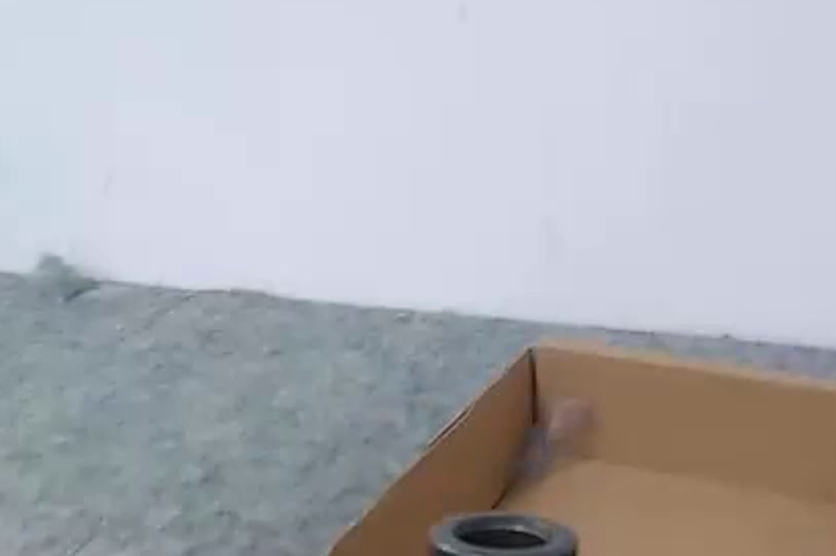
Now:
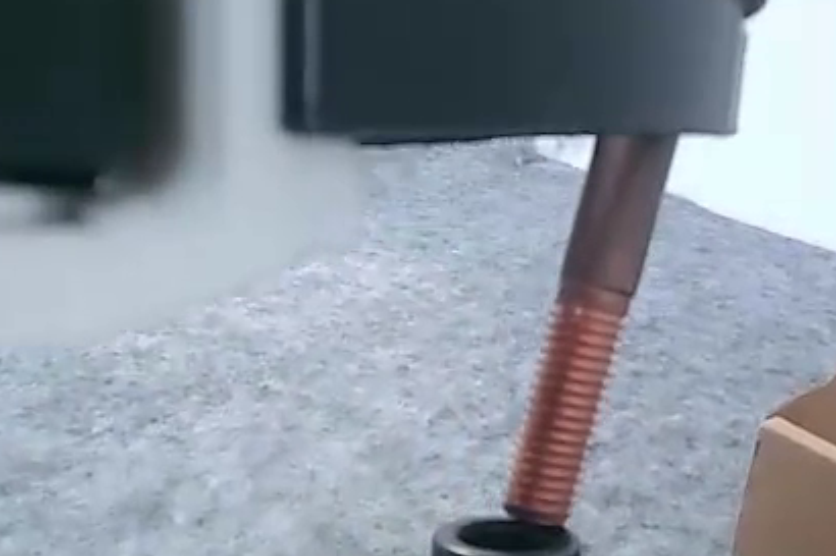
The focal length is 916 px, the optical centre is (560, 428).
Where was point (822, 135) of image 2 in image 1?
[360, 203]
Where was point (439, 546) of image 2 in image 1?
moved
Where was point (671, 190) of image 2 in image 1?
[237, 286]
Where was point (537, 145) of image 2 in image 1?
[83, 268]
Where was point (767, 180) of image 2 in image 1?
[327, 256]
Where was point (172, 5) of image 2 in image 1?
out of view
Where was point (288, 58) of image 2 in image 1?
moved
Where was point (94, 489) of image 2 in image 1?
out of view
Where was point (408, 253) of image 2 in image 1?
out of view
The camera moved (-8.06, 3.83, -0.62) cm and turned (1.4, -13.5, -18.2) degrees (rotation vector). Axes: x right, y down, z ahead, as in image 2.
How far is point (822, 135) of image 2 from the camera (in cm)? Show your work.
Same point in image 1: (360, 203)
Lens distortion: small
With the camera's turn undone = (360, 203) rotated by (-1.4, 13.5, 18.2) degrees = (651, 213)
Shift in x = 651 − 822 = -171 px
Pixels from centre = 651 − 560 = 91 px
Depth = (focal length × move right − pixels from centre × move ahead) / shift = (916 × (-8.06) − 91 × (-0.62)) / (-171) = (-7382.96 − (-56.42)) / (-171) = -7326.54 / (-171) = 42.8 cm
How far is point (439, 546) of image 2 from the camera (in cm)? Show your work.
Same point in image 1: it moved, so can't triangulate
Depth by eye ≈ 11.0 cm
